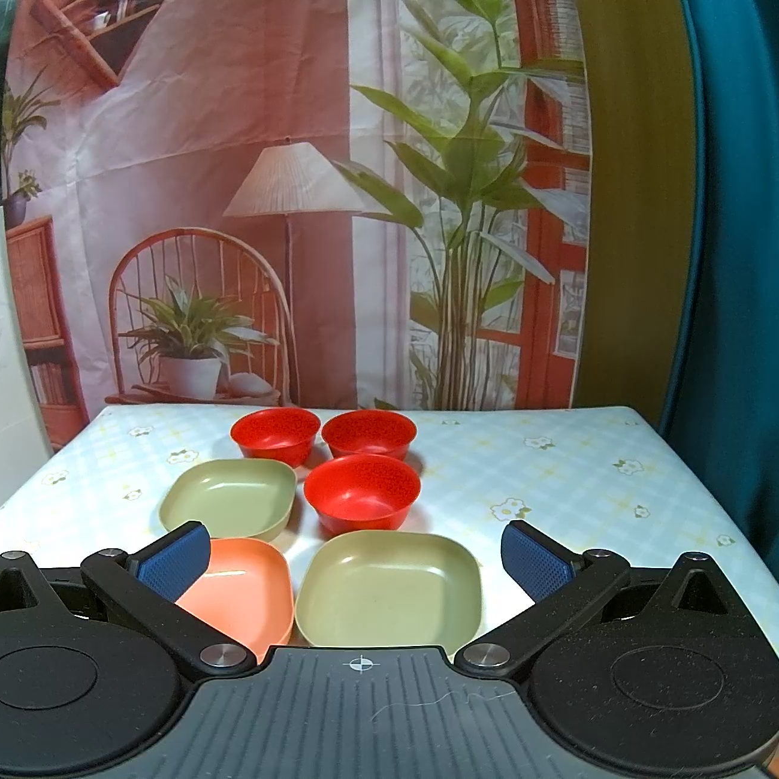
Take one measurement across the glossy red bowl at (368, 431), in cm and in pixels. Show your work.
Actual size ≈ 11.6 cm
Opposite edges: (322, 432), (415, 435)
Size in pixels = √((415 − 322)² + (435 − 432)²) = 93 px
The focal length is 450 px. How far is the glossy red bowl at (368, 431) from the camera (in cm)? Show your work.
Distance = focal length × actual size ÷ size in pixels = 450 × 11.6 ÷ 93 = 56.1 cm
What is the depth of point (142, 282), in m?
0.764
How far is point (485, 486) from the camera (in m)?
0.509
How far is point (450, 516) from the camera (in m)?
0.464
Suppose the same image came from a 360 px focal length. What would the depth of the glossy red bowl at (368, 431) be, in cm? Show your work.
Distance = focal length × actual size ÷ size in pixels = 360 × 11.6 ÷ 93 = 44.9 cm
